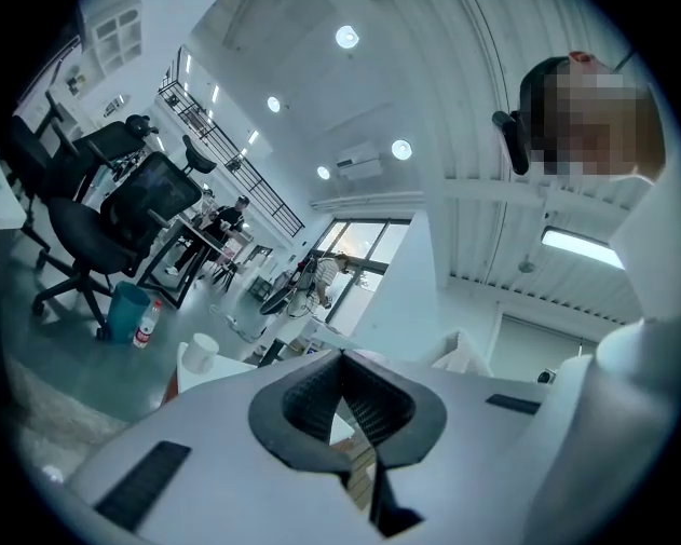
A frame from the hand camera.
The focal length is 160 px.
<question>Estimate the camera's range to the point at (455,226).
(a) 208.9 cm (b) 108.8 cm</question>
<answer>a</answer>
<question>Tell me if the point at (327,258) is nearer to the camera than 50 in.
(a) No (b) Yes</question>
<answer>a</answer>
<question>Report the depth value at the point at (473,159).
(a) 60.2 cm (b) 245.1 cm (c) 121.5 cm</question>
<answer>c</answer>
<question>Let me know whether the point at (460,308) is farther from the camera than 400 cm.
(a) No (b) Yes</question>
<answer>a</answer>
